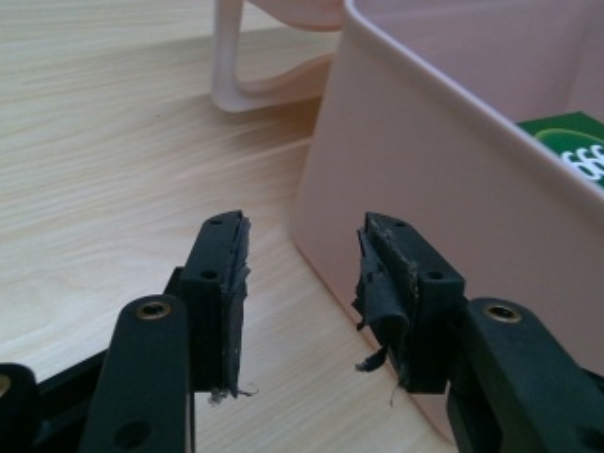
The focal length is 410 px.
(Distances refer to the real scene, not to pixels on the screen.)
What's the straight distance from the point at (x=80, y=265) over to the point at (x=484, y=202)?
18.0 cm
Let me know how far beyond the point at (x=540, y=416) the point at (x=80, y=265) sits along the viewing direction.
14.3 cm
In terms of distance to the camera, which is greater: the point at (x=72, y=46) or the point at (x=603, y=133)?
The point at (x=72, y=46)
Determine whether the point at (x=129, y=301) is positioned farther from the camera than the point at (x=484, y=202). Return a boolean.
True
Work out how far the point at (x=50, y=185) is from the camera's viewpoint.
22.1 cm
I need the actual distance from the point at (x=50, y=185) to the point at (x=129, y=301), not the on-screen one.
9.1 cm
